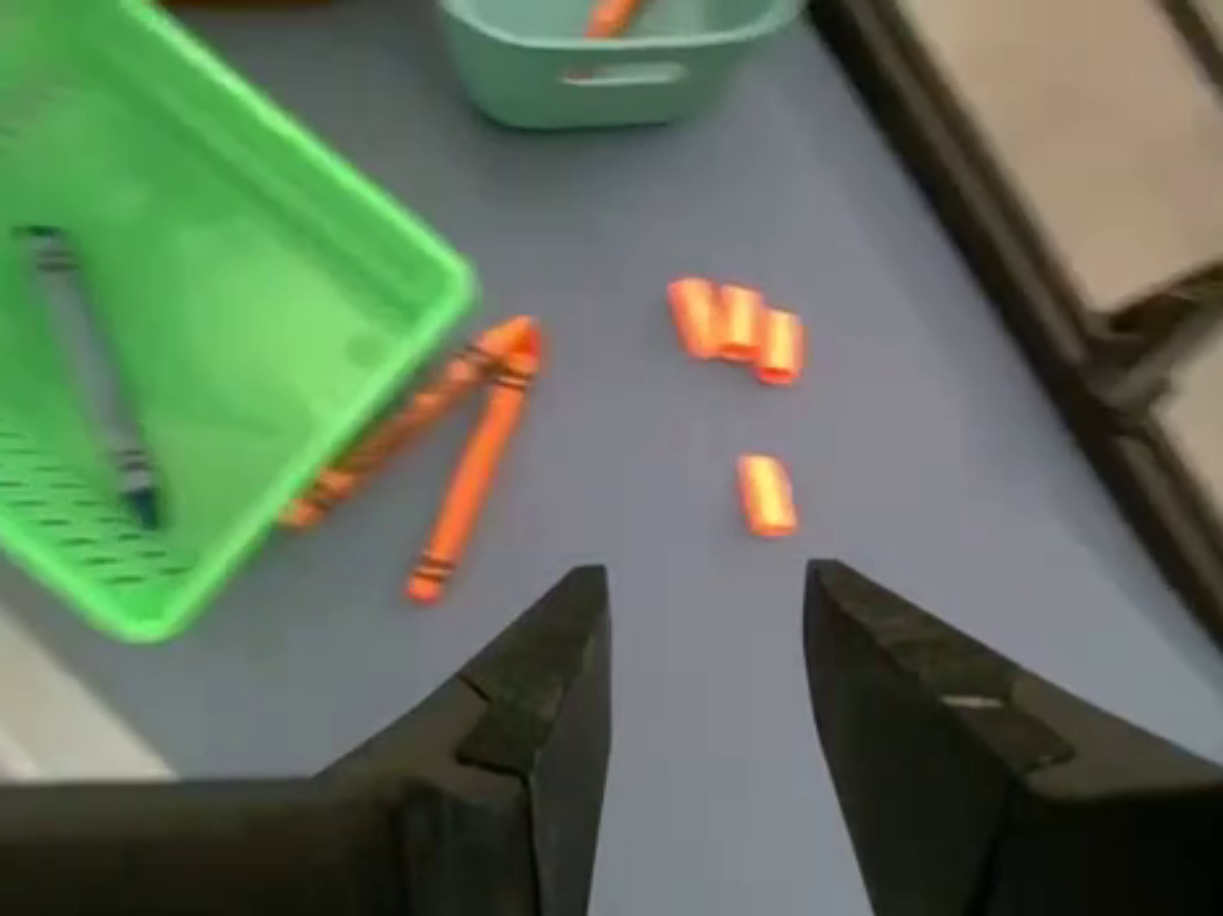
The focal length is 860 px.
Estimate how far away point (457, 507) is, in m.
0.246
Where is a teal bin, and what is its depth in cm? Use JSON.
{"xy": [547, 77], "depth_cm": 23.2}
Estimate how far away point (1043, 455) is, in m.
0.284
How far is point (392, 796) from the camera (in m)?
0.036
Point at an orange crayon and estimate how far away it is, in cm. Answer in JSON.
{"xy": [471, 486], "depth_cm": 24.8}
